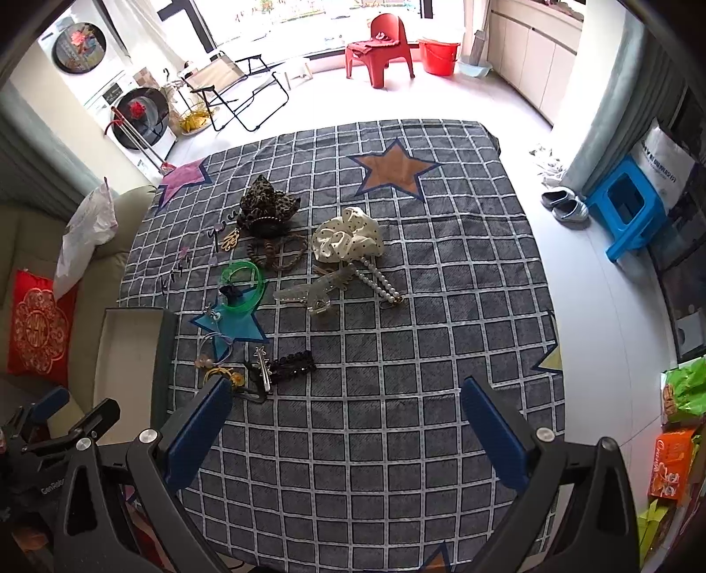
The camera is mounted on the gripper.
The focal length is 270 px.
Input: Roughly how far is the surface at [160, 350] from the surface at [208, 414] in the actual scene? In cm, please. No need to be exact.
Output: 34 cm
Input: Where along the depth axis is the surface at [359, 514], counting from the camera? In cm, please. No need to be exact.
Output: 25 cm
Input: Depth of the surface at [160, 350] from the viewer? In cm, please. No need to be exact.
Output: 33 cm
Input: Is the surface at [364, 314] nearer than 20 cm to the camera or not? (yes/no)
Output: No
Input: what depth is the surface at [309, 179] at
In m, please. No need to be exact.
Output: 0.43 m
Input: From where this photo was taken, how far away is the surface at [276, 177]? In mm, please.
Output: 445 mm
